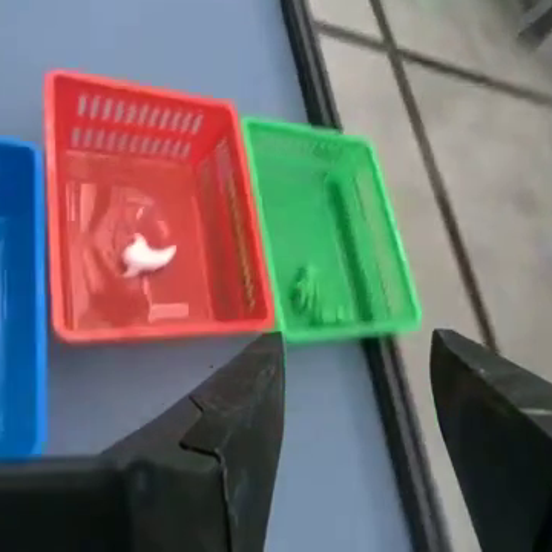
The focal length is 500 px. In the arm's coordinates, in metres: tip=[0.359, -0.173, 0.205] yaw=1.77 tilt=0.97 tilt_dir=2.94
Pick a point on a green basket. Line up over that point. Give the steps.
Green basket: at (331, 230)
Spot straight below the gripper: (136, 470)
Gap right in the picture ~ 0.122 m
Gap up in the picture ~ 0.190 m
Picture right, in the arm's axes = (cos(yaw), sin(yaw)) = (cos(1.77), sin(1.77)) = (-0.198, 0.980)
Picture up, in the arm's axes = (-sin(yaw), cos(yaw)) = (-0.980, -0.198)
Move = gap right * picture right + gap up * picture up = 0.122 * (-0.198, 0.980) + 0.190 * (-0.980, -0.198) = (-0.210, 0.082) m
Target = tip + move = (0.359, -0.173) + (-0.210, 0.082) = (0.149, -0.091) m
Length of the move = sqrt((-0.210)**2 + 0.082**2) = 0.225 m
Already lined up (within 0.02 m)? 0.225 >= 0.02, so no
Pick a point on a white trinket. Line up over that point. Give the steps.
White trinket: at (147, 255)
Spot straight below the gripper: (136, 470)
Gap right in the picture ~ -0.016 m, ignoring height (the point only appears right of the landing spot because of the viewpoint)
Gap up in the picture ~ 0.121 m
Picture right, in the arm's axes = (cos(yaw), sin(yaw)) = (cos(1.77), sin(1.77)) = (-0.198, 0.980)
Picture up, in the arm's axes = (-sin(yaw), cos(yaw)) = (-0.980, -0.198)
Move = gap right * picture right + gap up * picture up = -0.016 * (-0.198, 0.980) + 0.121 * (-0.980, -0.198) = (-0.115, -0.040) m
Target = tip + move = (0.359, -0.173) + (-0.115, -0.040) = (0.244, -0.213) m
Length of the move = sqrt((-0.115)**2 + (-0.040)**2) = 0.122 m
Already lined up (within 0.02 m)? 0.122 >= 0.02, so no
